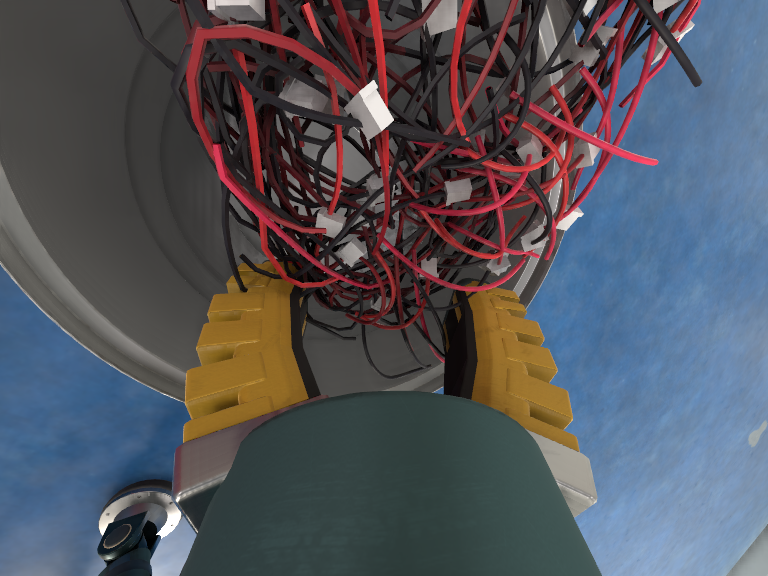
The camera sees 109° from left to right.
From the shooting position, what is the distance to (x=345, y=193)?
9.5cm

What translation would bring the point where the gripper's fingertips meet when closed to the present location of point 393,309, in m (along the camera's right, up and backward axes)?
(0.006, 0.000, -0.008)

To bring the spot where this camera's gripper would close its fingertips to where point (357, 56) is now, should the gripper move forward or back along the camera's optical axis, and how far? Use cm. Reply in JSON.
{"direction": "back", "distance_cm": 6.1}

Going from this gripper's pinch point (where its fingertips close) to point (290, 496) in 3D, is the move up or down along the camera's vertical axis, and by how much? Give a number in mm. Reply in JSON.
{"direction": "down", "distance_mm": 17}

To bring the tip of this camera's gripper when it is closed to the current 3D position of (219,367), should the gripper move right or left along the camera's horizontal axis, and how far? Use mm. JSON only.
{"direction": "left", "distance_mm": 36}

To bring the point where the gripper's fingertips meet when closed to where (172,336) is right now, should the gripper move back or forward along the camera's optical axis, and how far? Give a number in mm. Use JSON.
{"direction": "forward", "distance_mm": 30}

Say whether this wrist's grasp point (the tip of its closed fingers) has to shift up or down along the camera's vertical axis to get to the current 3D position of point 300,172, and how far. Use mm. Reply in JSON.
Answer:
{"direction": "up", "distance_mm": 44}

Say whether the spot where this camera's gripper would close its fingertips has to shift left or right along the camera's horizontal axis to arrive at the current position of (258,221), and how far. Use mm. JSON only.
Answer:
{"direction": "left", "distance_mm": 34}

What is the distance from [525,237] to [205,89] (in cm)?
10.6

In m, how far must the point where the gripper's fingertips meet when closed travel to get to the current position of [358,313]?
0.010

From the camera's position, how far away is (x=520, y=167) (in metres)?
0.077

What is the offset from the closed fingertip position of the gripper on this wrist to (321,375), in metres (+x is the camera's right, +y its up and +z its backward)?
(-0.041, -0.050, -0.069)

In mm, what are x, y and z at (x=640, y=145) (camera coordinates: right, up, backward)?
(485, 270, -518)

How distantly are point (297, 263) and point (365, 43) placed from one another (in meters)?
0.066

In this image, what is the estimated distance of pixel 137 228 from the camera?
0.162 m

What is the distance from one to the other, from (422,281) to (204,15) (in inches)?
3.83

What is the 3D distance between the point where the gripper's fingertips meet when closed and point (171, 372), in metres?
0.110

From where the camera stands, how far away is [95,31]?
0.125m

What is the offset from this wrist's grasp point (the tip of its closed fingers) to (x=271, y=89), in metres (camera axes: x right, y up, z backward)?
(-0.026, 0.059, 0.051)

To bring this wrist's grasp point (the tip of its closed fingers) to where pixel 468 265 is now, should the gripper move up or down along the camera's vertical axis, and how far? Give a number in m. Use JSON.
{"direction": "up", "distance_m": 0.019}
